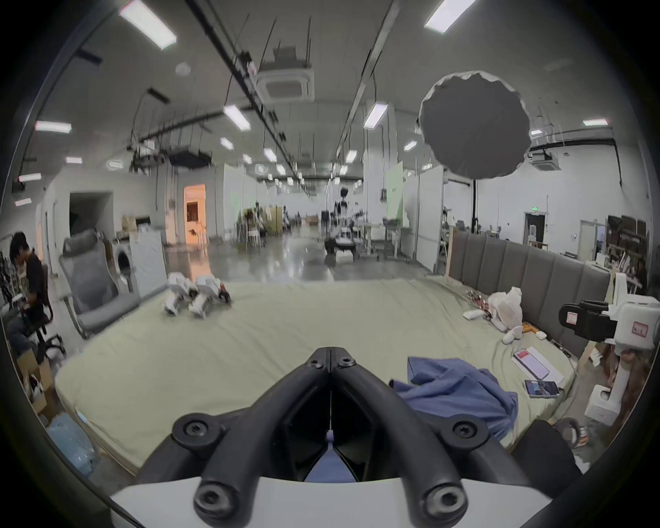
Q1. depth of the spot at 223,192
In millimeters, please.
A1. I'd say 6239 millimeters.

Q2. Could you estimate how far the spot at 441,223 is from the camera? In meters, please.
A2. Roughly 2.640 meters.

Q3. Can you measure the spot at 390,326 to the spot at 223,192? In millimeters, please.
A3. ~7535 millimeters

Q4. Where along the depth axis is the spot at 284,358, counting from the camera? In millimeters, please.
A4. It's 536 millimeters away.

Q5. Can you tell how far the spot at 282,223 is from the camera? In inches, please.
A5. Its depth is about 298.1 inches.

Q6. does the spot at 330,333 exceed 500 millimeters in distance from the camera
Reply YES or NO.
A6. YES

